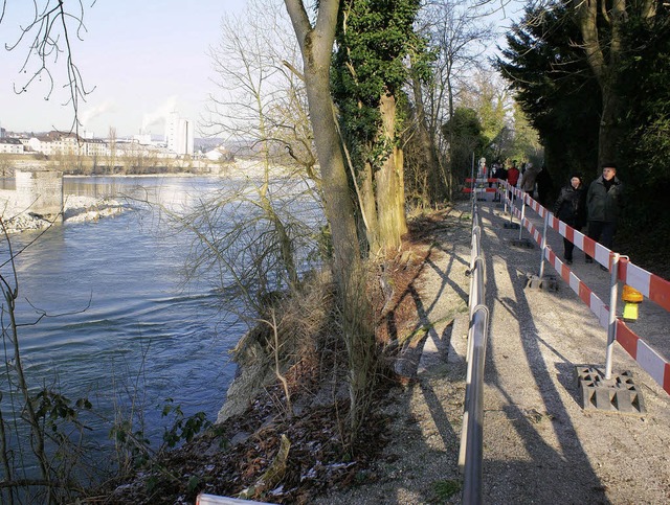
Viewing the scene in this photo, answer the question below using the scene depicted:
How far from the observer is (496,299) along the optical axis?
930 centimetres

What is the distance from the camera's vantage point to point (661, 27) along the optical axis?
432 inches

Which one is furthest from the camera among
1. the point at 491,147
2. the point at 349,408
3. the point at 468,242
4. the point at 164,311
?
the point at 491,147

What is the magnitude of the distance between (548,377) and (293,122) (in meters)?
10.8

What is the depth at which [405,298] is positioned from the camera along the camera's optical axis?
427 inches

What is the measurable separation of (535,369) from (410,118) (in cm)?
1635

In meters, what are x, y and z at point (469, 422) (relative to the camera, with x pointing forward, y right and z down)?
(2.74, 0.58, 0.74)

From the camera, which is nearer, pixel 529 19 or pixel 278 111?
pixel 529 19

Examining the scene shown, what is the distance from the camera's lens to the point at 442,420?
535 cm

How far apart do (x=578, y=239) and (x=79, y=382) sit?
33.2ft

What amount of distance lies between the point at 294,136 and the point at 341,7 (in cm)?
318

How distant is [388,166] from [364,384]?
9.49 m

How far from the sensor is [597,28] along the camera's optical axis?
15797 mm

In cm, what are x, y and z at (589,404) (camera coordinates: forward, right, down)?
(529, 213, 127)

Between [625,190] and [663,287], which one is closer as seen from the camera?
[663,287]

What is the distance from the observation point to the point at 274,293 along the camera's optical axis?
1357cm

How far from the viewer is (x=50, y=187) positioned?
1989 inches

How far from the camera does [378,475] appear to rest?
187 inches

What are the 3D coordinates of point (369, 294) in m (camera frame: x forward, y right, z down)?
(7.57, 0.41, 0.50)

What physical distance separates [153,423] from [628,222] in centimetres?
1045

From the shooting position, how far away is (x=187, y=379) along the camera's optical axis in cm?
1328

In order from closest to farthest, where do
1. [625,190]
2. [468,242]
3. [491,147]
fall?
[625,190], [468,242], [491,147]

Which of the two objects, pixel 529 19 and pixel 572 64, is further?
pixel 572 64
